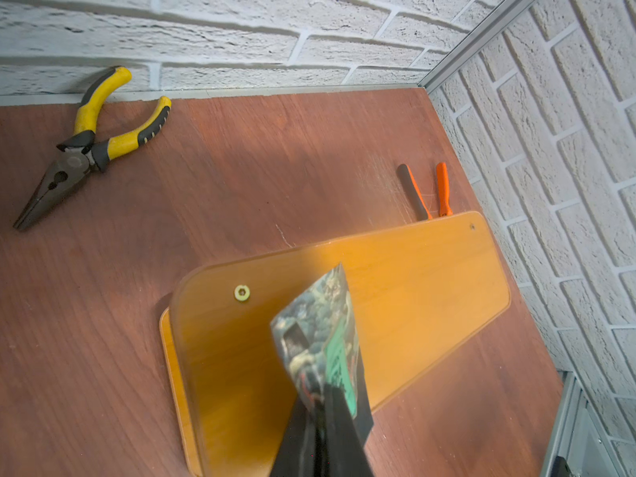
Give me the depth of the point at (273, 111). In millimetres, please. 364
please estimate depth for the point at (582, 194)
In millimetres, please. 514
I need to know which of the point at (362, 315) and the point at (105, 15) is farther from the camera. point at (105, 15)
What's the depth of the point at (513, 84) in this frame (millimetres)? 542
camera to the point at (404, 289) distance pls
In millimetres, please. 190
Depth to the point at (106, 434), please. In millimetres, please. 198
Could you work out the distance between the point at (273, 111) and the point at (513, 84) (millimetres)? 505
